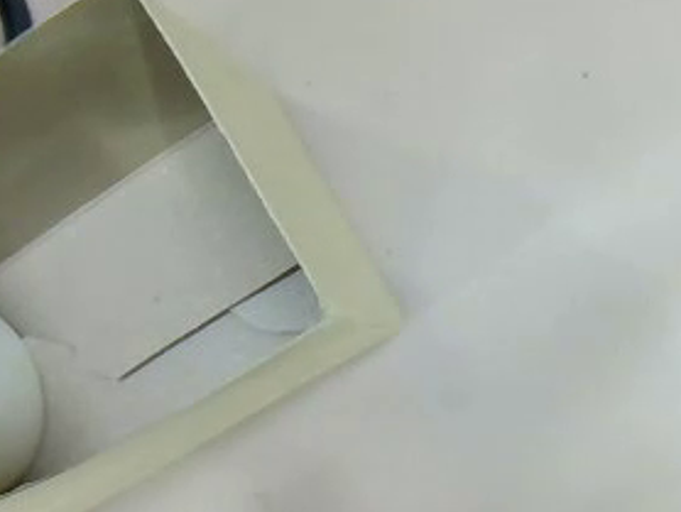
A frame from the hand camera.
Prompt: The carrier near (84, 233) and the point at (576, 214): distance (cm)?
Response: Approx. 14.8 centimetres.

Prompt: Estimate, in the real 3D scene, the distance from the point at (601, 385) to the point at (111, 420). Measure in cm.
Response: Approx. 14.3 centimetres.

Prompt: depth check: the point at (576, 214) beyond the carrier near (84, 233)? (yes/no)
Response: No.

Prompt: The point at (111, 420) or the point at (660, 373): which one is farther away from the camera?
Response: The point at (111, 420).

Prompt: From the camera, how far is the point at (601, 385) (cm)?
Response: Approx. 22.7 centimetres.

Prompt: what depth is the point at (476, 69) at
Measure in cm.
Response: Approx. 24.7 centimetres.

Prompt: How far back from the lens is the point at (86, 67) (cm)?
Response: Approx. 20.0 centimetres.

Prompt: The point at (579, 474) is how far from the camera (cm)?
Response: Approx. 22.5 centimetres.

